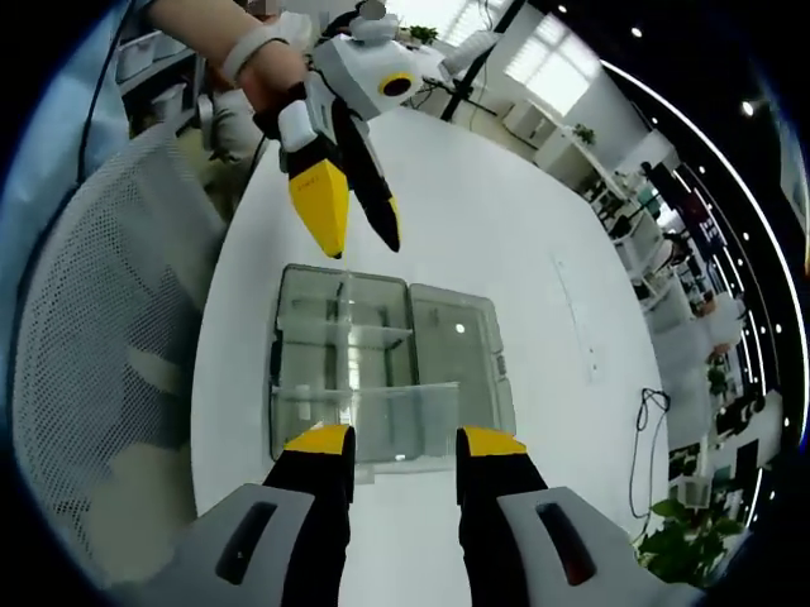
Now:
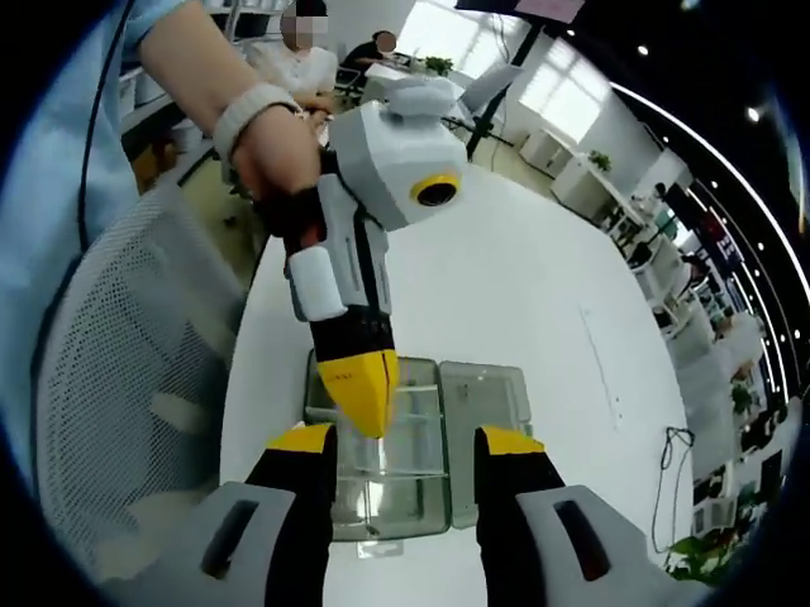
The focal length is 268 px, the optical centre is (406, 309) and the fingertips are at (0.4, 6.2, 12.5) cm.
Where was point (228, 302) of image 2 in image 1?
[208, 240]
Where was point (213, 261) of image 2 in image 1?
[197, 197]
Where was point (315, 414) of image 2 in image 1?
[287, 325]
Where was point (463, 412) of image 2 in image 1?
[434, 337]
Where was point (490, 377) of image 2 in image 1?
[461, 306]
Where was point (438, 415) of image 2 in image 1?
[407, 333]
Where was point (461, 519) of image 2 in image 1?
[433, 447]
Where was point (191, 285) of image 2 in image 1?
[174, 224]
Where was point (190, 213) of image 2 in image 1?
[181, 150]
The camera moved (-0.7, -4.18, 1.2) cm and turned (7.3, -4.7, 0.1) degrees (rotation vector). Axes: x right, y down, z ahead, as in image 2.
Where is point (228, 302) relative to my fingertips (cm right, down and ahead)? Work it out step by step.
Same point in image 1: (208, 240)
Lens distortion: too large to triangulate
Estimated depth ~ 23.8 cm
Right of the camera ~ -18.7 cm
Down from the camera ~ -0.7 cm
From the fingertips = (right, down, depth) - fingertips = (-18.7, -0.7, 23.8) - (0.4, 6.2, 12.5) = (-19.1, -6.9, 11.3) cm
Would closing now pinch that exact spot? no
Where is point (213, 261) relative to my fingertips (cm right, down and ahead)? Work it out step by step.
Same point in image 1: (197, 197)
Lens distortion: too large to triangulate
Estimated depth ~ 20.7 cm
Right of the camera ~ -18.6 cm
Down from the camera ~ -4.6 cm
From the fingertips = (right, down, depth) - fingertips = (-18.6, -4.6, 20.7) - (0.4, 6.2, 12.5) = (-19.0, -10.8, 8.2) cm
Would closing now pinch that exact spot? no
